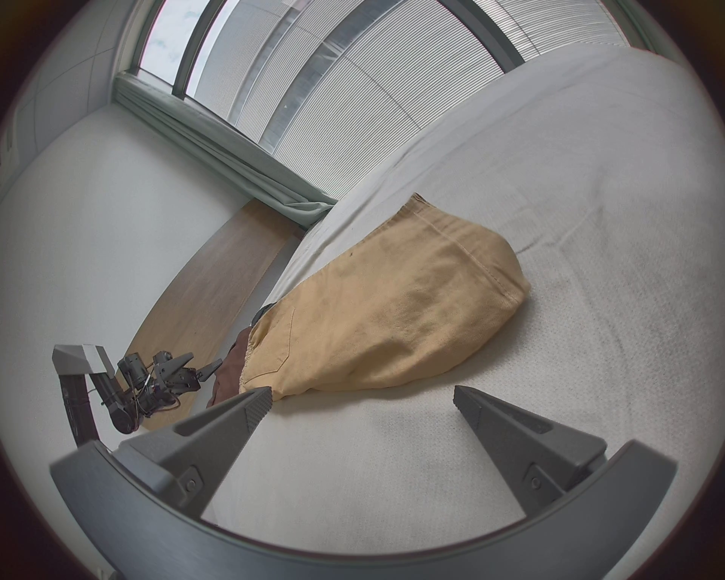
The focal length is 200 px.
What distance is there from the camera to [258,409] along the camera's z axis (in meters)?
0.078

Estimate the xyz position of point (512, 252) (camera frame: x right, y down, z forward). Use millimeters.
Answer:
(86, -22, 94)

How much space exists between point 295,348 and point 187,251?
1102 millimetres

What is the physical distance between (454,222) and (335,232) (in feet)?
1.449

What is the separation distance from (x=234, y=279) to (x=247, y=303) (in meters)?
0.156

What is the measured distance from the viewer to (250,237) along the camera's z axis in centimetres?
111.2

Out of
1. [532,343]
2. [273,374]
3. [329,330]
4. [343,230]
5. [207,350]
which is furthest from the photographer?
[207,350]

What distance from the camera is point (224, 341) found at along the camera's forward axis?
837mm

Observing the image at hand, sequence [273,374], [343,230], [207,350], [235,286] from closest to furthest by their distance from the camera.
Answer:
[273,374] → [343,230] → [207,350] → [235,286]

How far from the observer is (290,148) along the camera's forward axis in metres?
1.043

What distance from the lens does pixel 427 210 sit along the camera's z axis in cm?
21.6

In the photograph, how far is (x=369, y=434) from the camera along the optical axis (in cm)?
12.4

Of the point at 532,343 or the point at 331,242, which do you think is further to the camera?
the point at 331,242

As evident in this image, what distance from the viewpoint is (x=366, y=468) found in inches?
4.16

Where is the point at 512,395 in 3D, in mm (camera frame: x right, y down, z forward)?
(75, 52, 75)

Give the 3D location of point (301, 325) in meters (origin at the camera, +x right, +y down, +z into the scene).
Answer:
(-0.094, 0.054, 0.295)

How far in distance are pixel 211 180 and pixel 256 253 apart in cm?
66.5

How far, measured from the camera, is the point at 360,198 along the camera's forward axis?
0.685m

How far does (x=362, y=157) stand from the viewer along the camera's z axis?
3.342 ft

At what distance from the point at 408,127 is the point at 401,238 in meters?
1.047

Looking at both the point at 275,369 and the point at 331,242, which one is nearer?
the point at 275,369

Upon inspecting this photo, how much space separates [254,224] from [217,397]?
1.074 metres
